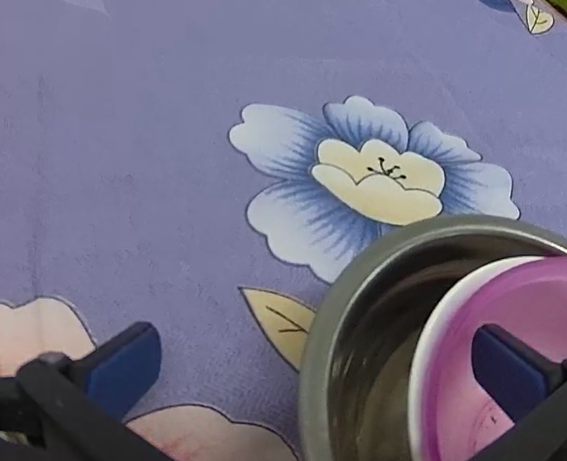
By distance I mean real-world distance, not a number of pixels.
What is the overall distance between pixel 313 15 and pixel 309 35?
0.030m

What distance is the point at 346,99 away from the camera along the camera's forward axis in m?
0.282

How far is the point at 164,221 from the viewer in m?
0.205

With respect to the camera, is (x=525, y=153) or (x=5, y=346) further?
(x=525, y=153)

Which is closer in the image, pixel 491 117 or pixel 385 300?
pixel 385 300

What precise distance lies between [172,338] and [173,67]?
6.29 inches

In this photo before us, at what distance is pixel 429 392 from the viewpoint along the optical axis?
0.391ft

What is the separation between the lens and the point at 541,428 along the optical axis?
0.231ft

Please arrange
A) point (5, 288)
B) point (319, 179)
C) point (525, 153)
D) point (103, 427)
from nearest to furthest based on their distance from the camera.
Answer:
1. point (103, 427)
2. point (5, 288)
3. point (319, 179)
4. point (525, 153)

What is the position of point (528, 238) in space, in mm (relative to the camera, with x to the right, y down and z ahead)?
(84, 4, 168)

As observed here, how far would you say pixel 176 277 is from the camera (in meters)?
0.190

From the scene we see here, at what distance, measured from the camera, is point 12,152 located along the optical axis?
0.211 m

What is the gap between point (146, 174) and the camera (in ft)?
0.718

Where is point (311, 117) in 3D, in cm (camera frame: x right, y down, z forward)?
(1.4, -5.8, 26.5)

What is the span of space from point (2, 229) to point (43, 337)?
51mm

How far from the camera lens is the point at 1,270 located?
0.175m

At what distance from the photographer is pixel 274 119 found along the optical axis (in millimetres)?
259

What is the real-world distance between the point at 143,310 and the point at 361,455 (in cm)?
8.9

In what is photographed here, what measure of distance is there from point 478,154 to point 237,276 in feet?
0.521

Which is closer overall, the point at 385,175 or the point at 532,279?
the point at 532,279

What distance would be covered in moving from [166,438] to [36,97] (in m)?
0.178

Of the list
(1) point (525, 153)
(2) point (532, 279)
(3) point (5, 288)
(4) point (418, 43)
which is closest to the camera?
(2) point (532, 279)

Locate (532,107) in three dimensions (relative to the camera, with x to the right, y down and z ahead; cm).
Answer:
(17.0, -8.3, 32.3)
